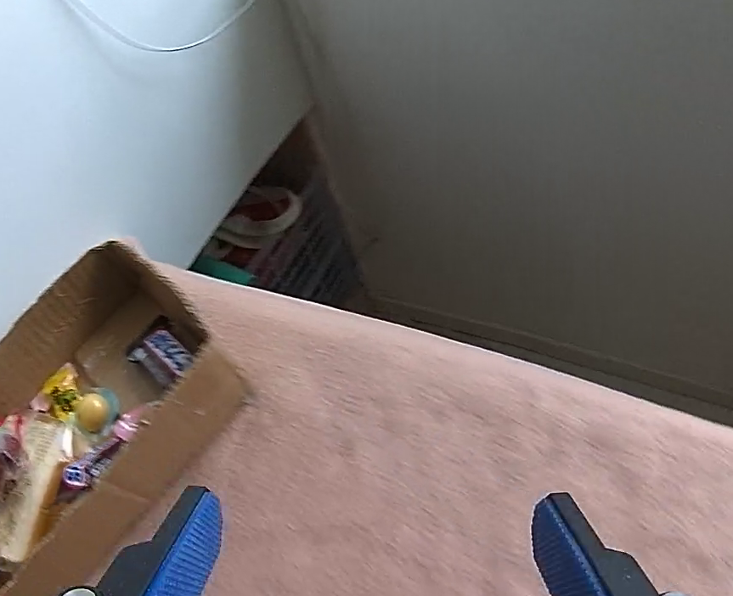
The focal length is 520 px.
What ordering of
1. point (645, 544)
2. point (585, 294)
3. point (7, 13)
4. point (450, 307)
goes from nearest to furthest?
point (645, 544)
point (7, 13)
point (585, 294)
point (450, 307)

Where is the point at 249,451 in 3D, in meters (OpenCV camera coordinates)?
(-0.066, 0.084, 0.280)

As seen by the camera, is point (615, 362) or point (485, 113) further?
point (615, 362)

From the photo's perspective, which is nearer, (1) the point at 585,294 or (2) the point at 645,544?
(2) the point at 645,544

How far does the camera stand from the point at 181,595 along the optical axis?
80mm

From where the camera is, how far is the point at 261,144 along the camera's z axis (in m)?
0.619

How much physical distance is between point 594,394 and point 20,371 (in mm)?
378

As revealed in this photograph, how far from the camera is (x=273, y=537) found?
0.801ft

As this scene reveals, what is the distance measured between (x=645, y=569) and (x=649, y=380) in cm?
78.1

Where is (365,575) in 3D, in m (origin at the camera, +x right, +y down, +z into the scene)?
(-0.001, 0.129, 0.223)

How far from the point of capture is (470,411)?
266 millimetres

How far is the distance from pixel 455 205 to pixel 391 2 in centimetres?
32.0

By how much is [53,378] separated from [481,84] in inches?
20.41

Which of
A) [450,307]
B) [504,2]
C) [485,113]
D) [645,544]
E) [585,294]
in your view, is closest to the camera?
[645,544]

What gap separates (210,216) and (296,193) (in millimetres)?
254

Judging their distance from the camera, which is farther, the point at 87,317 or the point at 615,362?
the point at 615,362

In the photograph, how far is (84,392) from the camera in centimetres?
32.9

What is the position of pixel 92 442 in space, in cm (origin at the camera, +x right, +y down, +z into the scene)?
(-17.8, 8.8, 29.8)

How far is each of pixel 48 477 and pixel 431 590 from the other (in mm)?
232

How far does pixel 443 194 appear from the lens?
74.6 cm

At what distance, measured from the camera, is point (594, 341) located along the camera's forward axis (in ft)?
2.805

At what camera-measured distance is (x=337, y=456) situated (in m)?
0.264

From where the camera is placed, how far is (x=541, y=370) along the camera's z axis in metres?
0.280
